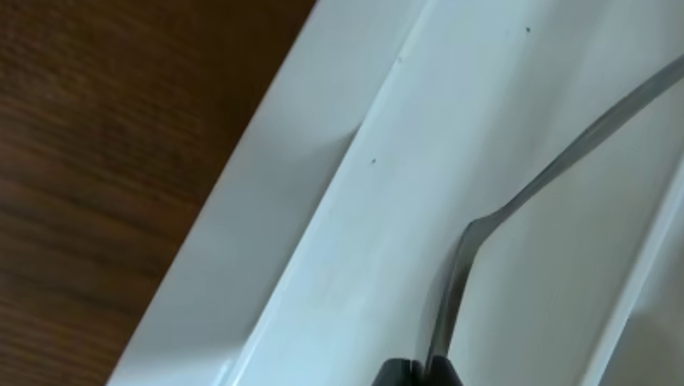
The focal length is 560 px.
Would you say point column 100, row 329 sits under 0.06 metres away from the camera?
no
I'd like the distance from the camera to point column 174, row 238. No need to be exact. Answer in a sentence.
The z-distance from the camera to point column 174, row 238 is 0.15 metres.
